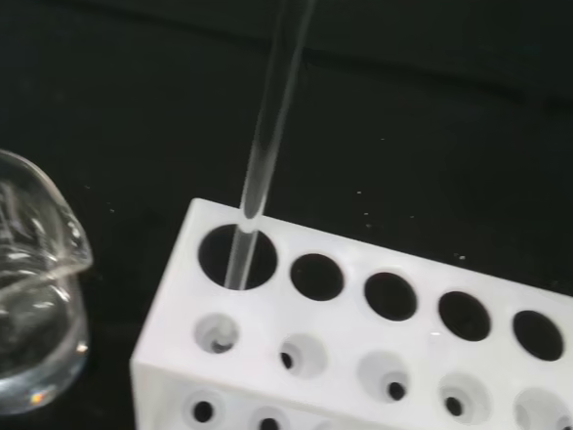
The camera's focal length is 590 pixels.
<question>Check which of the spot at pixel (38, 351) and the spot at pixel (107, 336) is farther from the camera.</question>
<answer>the spot at pixel (107, 336)</answer>
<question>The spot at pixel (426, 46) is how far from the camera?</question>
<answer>0.466 metres</answer>
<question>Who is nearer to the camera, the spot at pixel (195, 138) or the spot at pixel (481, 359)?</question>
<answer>the spot at pixel (481, 359)</answer>
